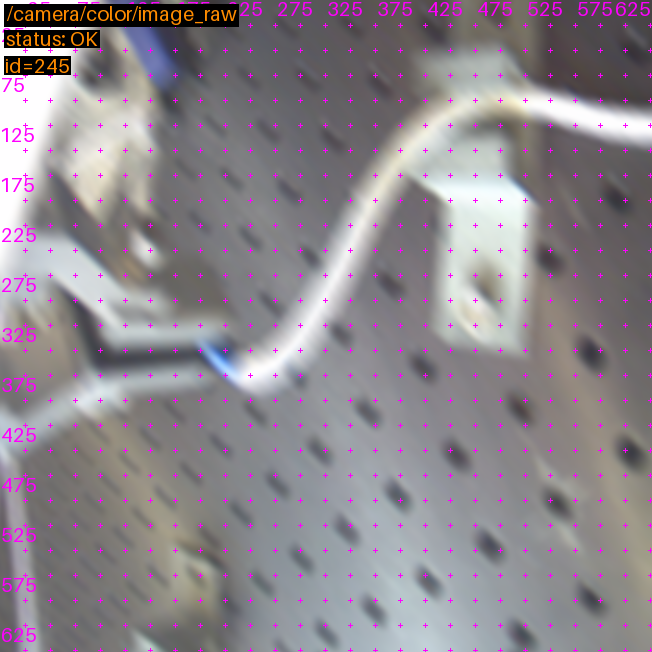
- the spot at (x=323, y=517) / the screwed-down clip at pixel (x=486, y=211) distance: 4 inches.
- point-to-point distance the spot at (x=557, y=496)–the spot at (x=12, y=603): 19 inches.
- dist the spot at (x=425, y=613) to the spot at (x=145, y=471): 6 inches.
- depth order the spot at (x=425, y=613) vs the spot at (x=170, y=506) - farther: The spot at (x=170, y=506).
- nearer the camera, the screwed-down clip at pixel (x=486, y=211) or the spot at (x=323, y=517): The screwed-down clip at pixel (x=486, y=211).
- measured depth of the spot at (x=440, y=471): 7 inches.
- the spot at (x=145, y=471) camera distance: 11 inches.
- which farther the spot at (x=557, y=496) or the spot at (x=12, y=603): The spot at (x=12, y=603).
